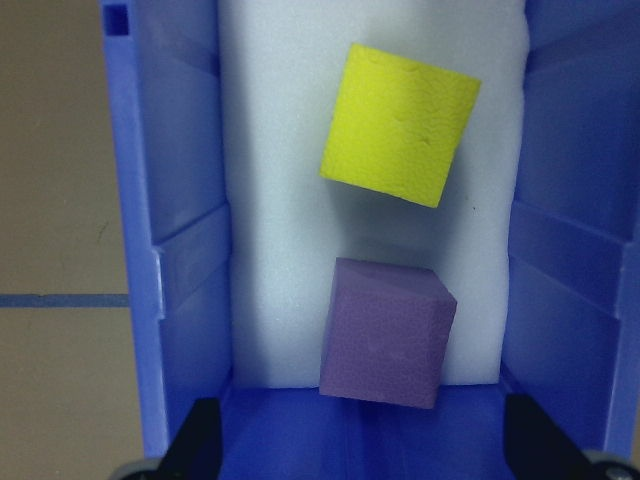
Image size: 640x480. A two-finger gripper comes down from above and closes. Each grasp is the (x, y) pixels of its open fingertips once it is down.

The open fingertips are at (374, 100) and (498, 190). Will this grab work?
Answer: No

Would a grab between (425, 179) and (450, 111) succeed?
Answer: No

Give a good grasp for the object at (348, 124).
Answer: [[310, 108], [464, 152]]

